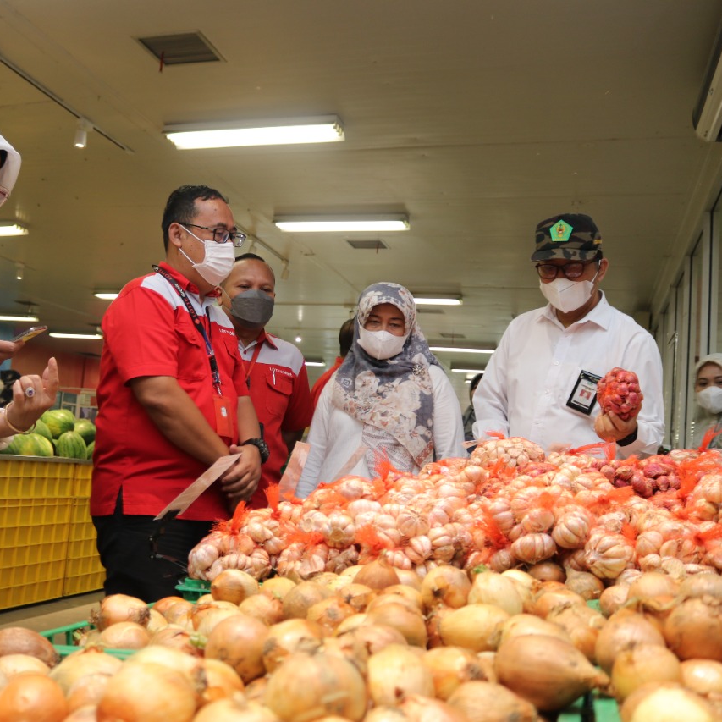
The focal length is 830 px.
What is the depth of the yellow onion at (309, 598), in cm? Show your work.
Edge pixels: (286, 618), (323, 585)
Actual size ≈ 7.6 cm
Size in the image = √((323 - 286)² + (618 - 585)²) = 50 px
Depth = focal length × actual size / size in the image = 830 × 7.6 / 50 = 126.2 cm
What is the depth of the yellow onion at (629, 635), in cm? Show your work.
Edge pixels: (594, 658), (657, 628)
Actual size ≈ 8.1 cm
Size in the image = √((657 - 594)² + (658 - 628)²) = 70 px
Depth = focal length × actual size / size in the image = 830 × 8.1 / 70 = 96.0 cm
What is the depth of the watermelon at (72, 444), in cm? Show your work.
Edge pixels: (54, 444), (86, 444)
Actual size ≈ 22.2 cm
Size in the image = 86 - 54 = 32 px
Depth = focal length × actual size / size in the image = 830 × 22.2 / 32 = 575.8 cm
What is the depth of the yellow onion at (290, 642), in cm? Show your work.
Edge pixels: (263, 663), (322, 627)
Actual size ≈ 8.1 cm
Size in the image = √((322 - 263)² + (663 - 627)²) = 69 px
Depth = focal length × actual size / size in the image = 830 × 8.1 / 69 = 97.4 cm
